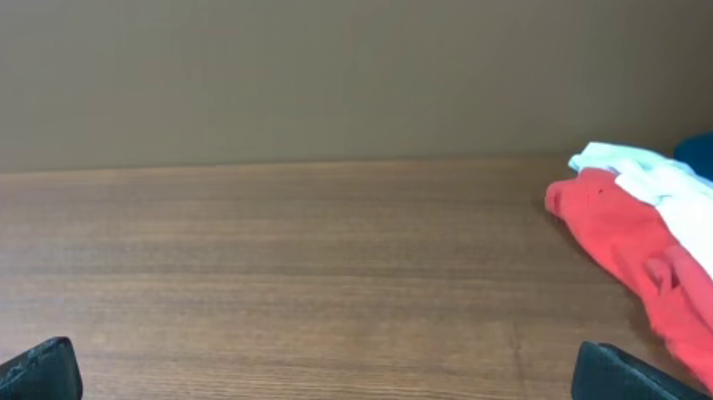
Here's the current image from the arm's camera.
Input: From this vantage point, how far off is the point at column 84, row 156?
Output: 26.0 inches
Input: Tell me the distance between the camera and the point at column 235, row 78.
Output: 23.3 inches
Input: Say the depth of the point at column 381, row 326.
Output: 14.8 inches
